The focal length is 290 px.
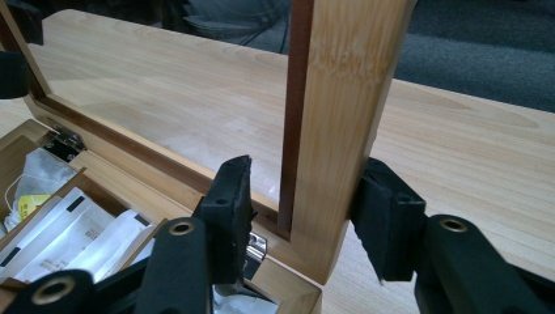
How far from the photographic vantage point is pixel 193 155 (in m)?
0.26

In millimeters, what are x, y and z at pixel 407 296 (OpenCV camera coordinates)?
(80, 85, 173)

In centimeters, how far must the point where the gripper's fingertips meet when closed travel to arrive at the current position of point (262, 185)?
12.4

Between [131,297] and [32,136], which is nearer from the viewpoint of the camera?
[131,297]

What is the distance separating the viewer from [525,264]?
176mm

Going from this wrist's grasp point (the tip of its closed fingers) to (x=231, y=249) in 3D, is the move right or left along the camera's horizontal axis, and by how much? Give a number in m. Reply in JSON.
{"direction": "left", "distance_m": 0.020}

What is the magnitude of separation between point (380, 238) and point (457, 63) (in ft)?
4.88

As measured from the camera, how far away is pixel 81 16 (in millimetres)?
472

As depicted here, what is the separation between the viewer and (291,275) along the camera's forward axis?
0.12m

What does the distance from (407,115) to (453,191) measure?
0.08 m

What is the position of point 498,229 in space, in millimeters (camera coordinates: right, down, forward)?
(149, 49, 190)

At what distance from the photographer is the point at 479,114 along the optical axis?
9.87 inches

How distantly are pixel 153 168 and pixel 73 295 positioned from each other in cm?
9.8

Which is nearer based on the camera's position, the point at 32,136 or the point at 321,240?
the point at 321,240

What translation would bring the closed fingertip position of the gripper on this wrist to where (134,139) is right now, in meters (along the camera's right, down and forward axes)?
(-0.086, -0.016, 0.041)

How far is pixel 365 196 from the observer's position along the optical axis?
8.1 cm

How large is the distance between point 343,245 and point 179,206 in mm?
115

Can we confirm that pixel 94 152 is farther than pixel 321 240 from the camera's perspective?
Yes

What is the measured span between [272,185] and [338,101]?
0.17m

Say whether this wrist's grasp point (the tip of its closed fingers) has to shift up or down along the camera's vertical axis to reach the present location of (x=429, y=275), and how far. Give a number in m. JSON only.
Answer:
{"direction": "down", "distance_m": 0.021}

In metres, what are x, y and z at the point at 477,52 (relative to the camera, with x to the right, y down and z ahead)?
(0.915, -0.476, 1.290)

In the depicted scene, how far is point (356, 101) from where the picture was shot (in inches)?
2.41

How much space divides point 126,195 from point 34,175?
0.255 feet

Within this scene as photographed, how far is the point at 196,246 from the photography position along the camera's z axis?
6.1 centimetres

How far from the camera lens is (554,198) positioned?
0.652 ft

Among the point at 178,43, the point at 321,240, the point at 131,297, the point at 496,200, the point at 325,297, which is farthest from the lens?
the point at 178,43

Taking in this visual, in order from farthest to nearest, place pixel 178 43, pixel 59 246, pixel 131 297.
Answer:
pixel 178 43, pixel 59 246, pixel 131 297
